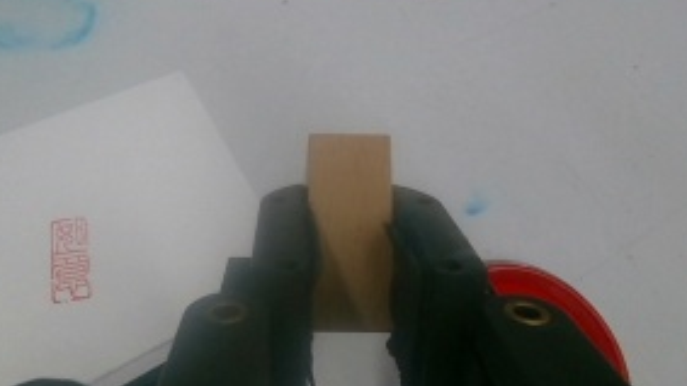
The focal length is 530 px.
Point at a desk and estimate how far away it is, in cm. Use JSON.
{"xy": [542, 35], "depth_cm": 26.6}
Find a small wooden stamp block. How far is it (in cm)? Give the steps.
Location: (348, 226)
Endpoints: (349, 134), (349, 331)
Size in pixels = 331 − 134 = 197 px
Actual size ≈ 3.6 cm
Distance = focal length × actual size ÷ size in pixels = 530 × 3.6 ÷ 197 = 9.7 cm
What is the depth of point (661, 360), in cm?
20.1
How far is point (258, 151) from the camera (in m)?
0.217
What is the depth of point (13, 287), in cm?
18.3
